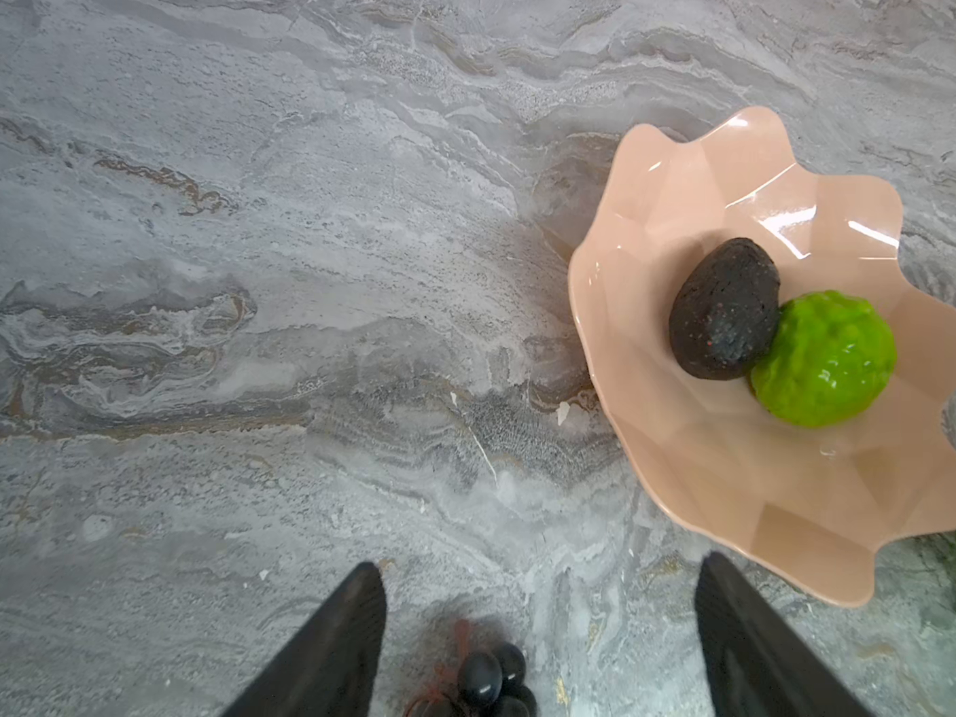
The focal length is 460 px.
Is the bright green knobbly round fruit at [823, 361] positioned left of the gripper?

Nope

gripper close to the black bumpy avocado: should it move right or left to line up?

Right

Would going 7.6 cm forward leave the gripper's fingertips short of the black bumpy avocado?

Yep

